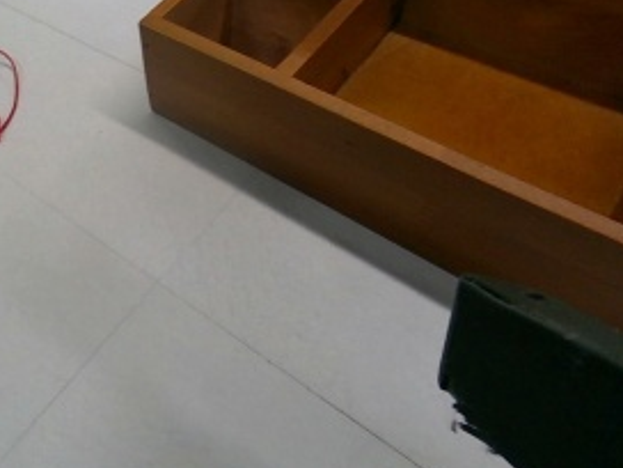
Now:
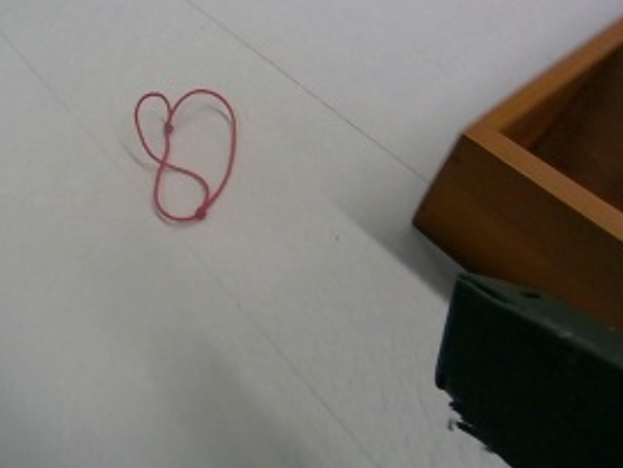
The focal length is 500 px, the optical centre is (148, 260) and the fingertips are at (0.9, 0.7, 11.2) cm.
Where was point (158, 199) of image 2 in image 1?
out of view
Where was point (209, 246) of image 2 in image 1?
[5, 159]
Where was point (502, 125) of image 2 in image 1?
[164, 13]
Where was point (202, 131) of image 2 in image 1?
out of view
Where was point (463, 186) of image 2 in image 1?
[161, 67]
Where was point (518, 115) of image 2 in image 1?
[174, 5]
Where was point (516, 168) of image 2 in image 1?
[184, 42]
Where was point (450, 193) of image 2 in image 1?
[157, 76]
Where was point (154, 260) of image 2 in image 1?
out of view
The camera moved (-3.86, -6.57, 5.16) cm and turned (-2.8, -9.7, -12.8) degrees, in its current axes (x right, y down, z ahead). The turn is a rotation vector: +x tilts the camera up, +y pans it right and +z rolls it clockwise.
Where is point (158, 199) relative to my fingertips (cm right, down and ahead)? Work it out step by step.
Same point in image 1: out of view, so can't triangulate
Depth ≈ 20.9 cm
Right of the camera = (x − centre x) × depth / focal length = (158 − 148) × 20.9 / 500 = 0.4 cm
Down from the camera = (y − centre y) × depth / focal length = (199 − 260) × 20.9 / 500 = -2.5 cm
Offset = (right, down, depth) − fingertips = (0.4, -2.5, 20.9) − (0.9, 0.7, 11.2) = (-0.5, -3.2, 9.7) cm
Would closing now pinch that exact spot? no
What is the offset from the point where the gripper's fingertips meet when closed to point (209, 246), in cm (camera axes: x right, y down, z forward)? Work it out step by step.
Same point in image 1: (5, 159)
Lens distortion: small
Without the rotation = (5, 159) rotated by (2.8, 9.7, 12.8) degrees = (119, 117)
Disparity in y = 117 − 246 = -129 px
Pixels from centre = 117 − 260 = -143 px
Depth = (focal length × move down − pixels from centre × move ahead) / disparity = (500 × (-6.57) − (-143) × 5.16) / (-129) = (-3285 − (-737.88)) / (-129) = -2547.12 / (-129) = 19.7 cm
Right of the camera = (x − centre x) × depth / focal length = (209 − 148) × 19.7 / 500 = 2.4 cm
Down from the camera = (y − centre y) × depth / focal length = (246 − 260) × 19.7 / 500 = -0.6 cm
Offset = (right, down, depth) − fingertips = (2.4, -0.6, 19.7) − (0.9, 0.7, 11.2) = (1.5, -1.3, 8.5) cm
Would closing now pinch that exact spot? no
